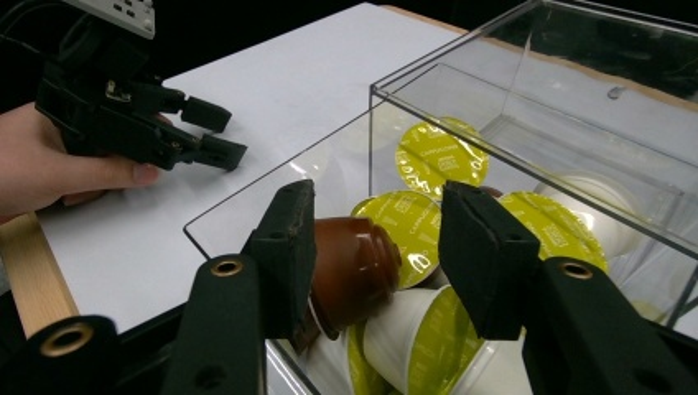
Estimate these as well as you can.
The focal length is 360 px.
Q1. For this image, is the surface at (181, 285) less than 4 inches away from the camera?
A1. no

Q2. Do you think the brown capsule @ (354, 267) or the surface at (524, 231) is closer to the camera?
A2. the surface at (524, 231)

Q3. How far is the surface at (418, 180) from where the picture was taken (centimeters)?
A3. around 20.3 centimeters

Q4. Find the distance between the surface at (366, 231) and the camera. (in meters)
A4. around 0.138 meters

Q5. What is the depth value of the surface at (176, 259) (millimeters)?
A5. around 252 millimeters

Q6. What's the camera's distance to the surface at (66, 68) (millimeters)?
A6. around 217 millimeters

